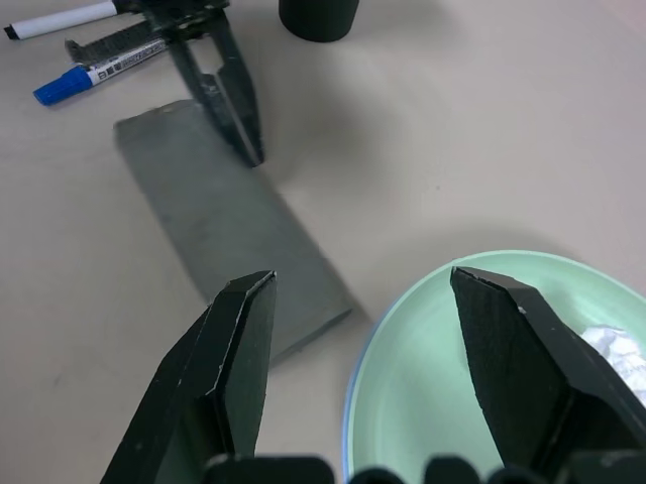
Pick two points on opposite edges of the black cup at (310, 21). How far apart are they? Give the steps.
True size ~ 4.8 cm
Edges: (282, 21), (352, 21)
Size in pixels = 352 - 282 = 70 px
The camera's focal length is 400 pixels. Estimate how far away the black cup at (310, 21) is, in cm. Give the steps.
Depth = focal length * true size / size in pixels = 400 * 4.8 / 70 = 27.4 cm
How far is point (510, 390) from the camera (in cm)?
7.3
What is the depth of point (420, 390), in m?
0.188
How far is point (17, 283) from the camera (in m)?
0.191
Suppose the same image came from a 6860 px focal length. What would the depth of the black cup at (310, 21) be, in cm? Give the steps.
Depth = focal length * true size / size in pixels = 6860 * 4.8 / 70 = 470.4 cm
